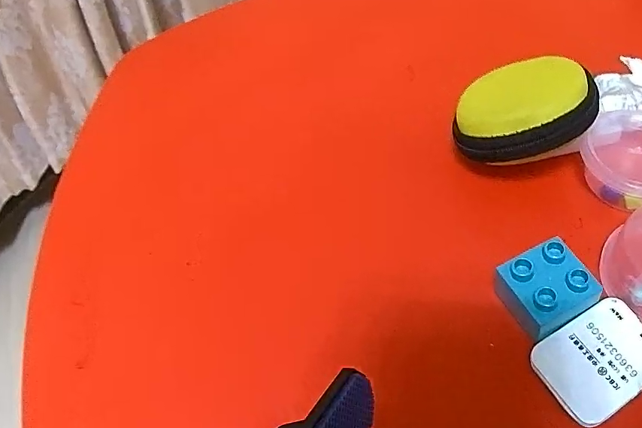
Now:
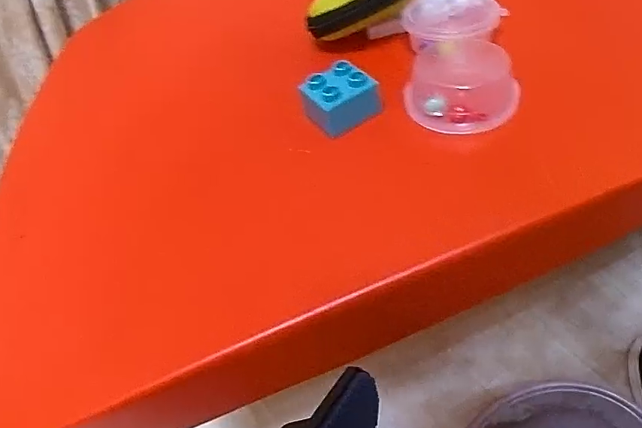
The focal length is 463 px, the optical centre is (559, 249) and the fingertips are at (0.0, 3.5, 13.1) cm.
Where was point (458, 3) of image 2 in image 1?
out of view
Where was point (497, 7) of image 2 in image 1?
out of view
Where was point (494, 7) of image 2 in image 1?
out of view
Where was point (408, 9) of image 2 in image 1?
[590, 140]
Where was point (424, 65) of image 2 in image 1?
[627, 237]
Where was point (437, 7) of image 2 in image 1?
[621, 137]
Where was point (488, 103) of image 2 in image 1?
out of view
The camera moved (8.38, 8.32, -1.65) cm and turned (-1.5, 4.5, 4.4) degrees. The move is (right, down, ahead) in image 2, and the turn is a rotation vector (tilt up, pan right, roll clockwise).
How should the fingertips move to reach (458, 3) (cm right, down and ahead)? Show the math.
In image 1: out of view, so can't triangulate
Depth ≈ 25.5 cm
Right of the camera ≈ -6.3 cm
Down from the camera ≈ -15.3 cm
Offset = (right, down, depth) - fingertips = (-6.3, -15.3, 25.5) - (0.0, 3.5, 13.1) = (-6.3, -18.8, 12.4) cm
Between the fingers? no
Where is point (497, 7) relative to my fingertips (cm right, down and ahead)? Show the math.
In image 1: out of view, so can't triangulate
Depth ≈ 25.4 cm
Right of the camera ≈ -3.8 cm
Down from the camera ≈ -14.8 cm
Offset = (right, down, depth) - fingertips = (-3.8, -14.8, 25.4) - (0.0, 3.5, 13.1) = (-3.8, -18.3, 12.3) cm
Between the fingers? no
